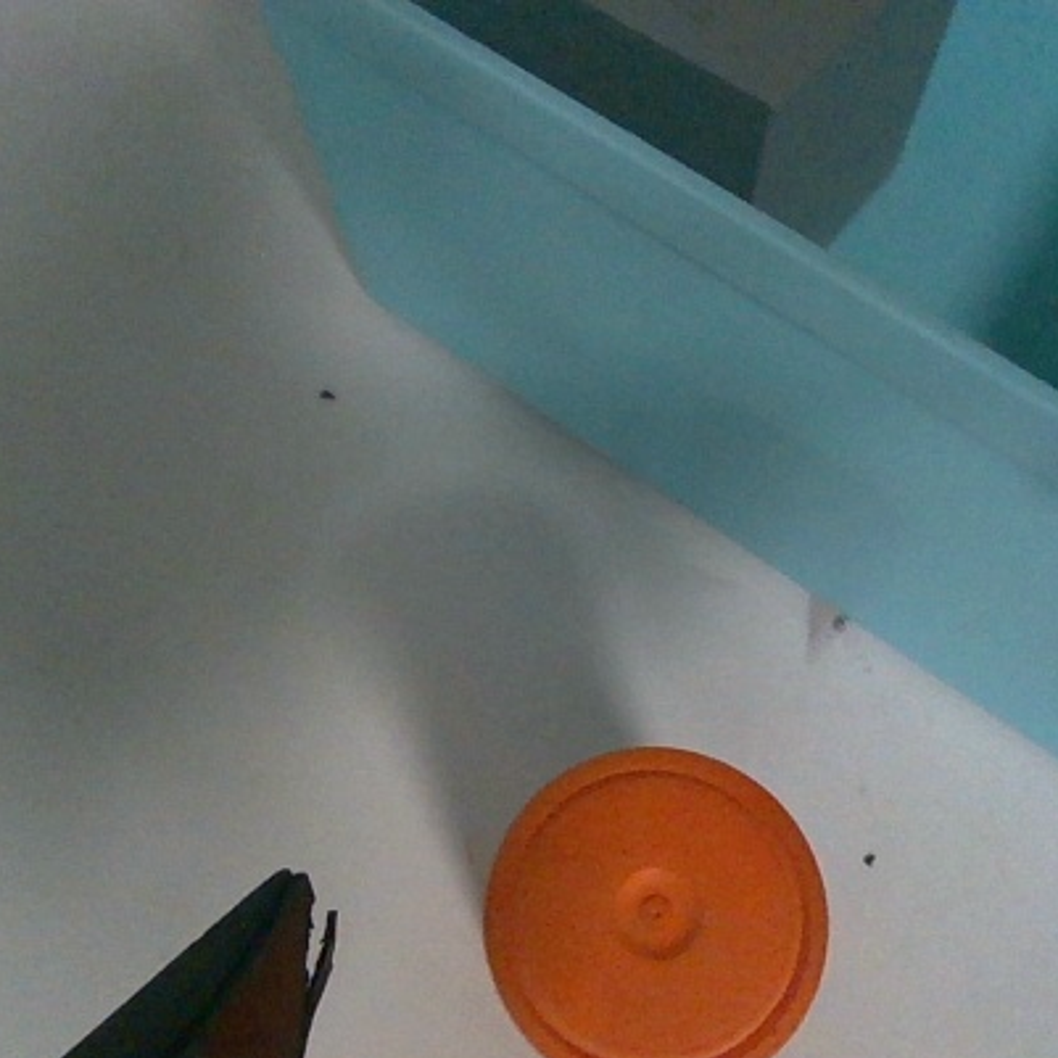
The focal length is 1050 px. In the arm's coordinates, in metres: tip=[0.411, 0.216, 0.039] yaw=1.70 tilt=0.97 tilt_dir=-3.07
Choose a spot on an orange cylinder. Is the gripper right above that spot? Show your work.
Orange cylinder: at (660, 919)
Where the gripper would land: (645, 949)
Gap right in the picture ≈ 0.002 m
Gap up in the picture ≈ 0.004 m
Picture right, in the arm's axes = (cos(yaw), sin(yaw)) = (cos(1.70), sin(1.70)) = (-0.129, 0.992)
Picture up, in the arm's axes = (-sin(yaw), cos(yaw)) = (-0.992, -0.129)
Move = gap right * picture right + gap up * picture up = 0.002 * (-0.129, 0.992) + 0.004 * (-0.992, -0.129) = (-0.004, 0.001) m
Target = tip + move = (0.411, 0.216) + (-0.004, 0.001) = (0.407, 0.217) m
Length of the move = sqrt((-0.004)^2 + 0.001^2) = 0.004 m
Lined up (within 0.02 m)? 0.004 < 0.02, so yes
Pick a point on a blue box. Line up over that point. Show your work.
Blue box: at (901, 505)
Where the gripper would land: (645, 949)
Gap right in the picture ≈ 0.050 m
Gap up in the picture ≈ 0.083 m
Picture right, in the arm's axes = (cos(yaw), sin(yaw)) = (cos(1.70), sin(1.70)) = (-0.129, 0.992)
Picture up, in the arm's axes = (-sin(yaw), cos(yaw)) = (-0.992, -0.129)
Move = gap right * picture right + gap up * picture up = 0.050 * (-0.129, 0.992) + 0.083 * (-0.992, -0.129) = (-0.089, 0.039) m
Target = tip + move = (0.411, 0.216) + (-0.089, 0.039) = (0.322, 0.255) m
Length of the move = sqrt((-0.089)^2 + 0.039^2) = 0.097 m
Lined up before moving (within 0.02 m)? 0.097 >= 0.02, so no
